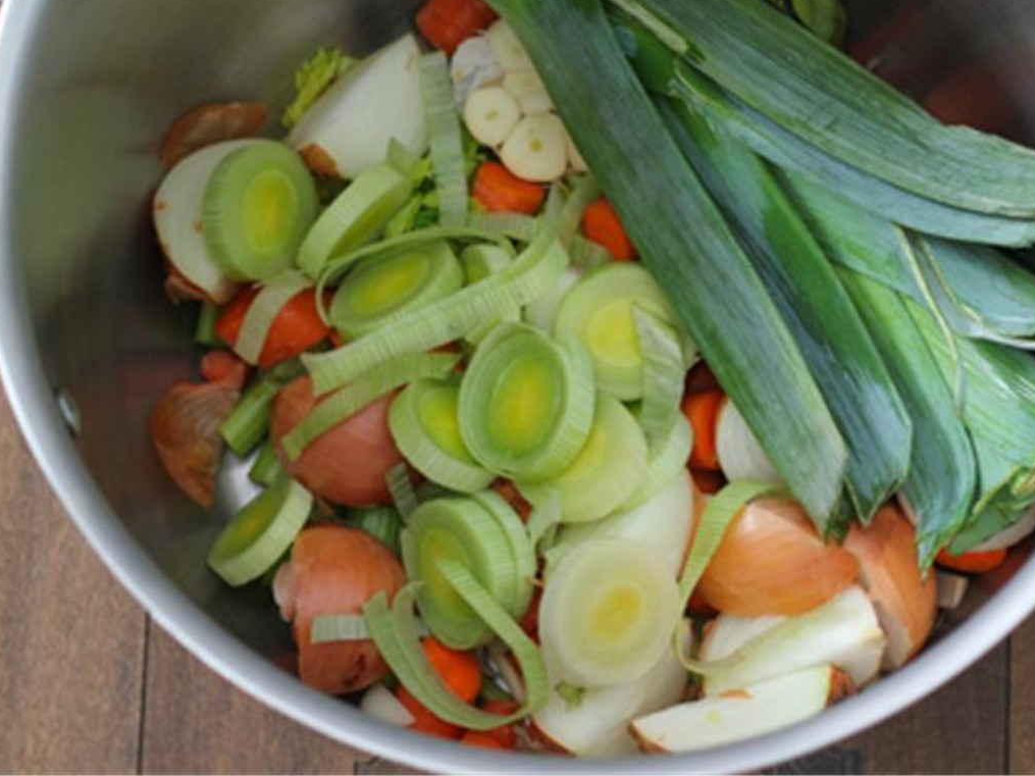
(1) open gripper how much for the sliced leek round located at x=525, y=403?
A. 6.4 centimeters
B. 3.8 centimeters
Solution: B.
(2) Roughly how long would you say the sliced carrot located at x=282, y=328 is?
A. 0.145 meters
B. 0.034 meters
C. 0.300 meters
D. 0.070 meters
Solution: B.
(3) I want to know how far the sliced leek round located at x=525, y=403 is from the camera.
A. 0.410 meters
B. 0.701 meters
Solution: B.
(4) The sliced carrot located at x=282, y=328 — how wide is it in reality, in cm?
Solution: 2.1 centimeters.
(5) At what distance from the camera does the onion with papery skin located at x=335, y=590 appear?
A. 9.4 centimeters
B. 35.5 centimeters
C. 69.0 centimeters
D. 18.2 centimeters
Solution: C.
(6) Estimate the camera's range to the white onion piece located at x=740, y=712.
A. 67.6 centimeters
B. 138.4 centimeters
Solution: A.
